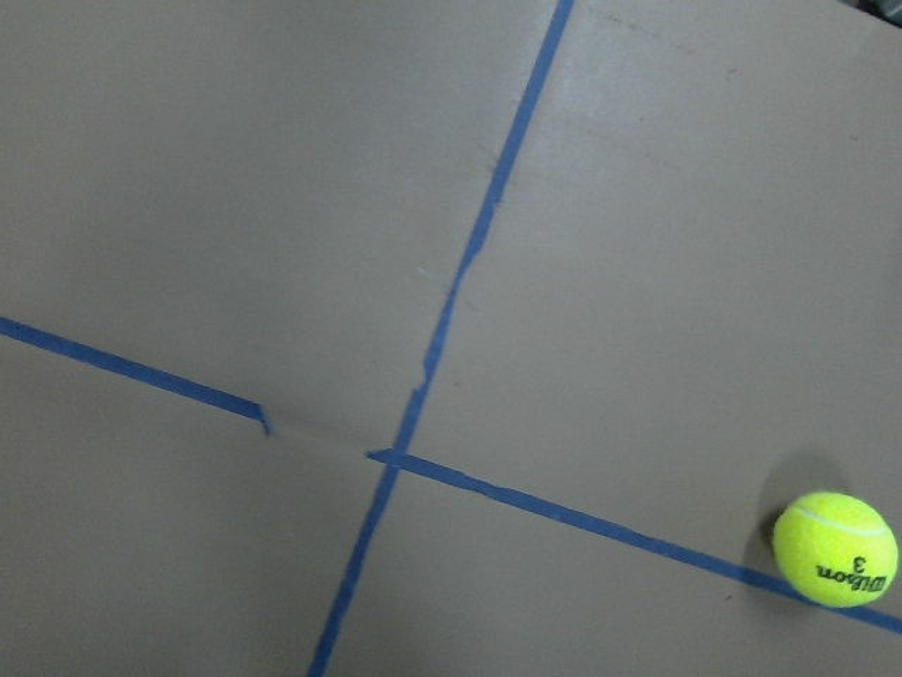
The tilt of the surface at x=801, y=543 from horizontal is 75°.
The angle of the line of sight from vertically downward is 7°.
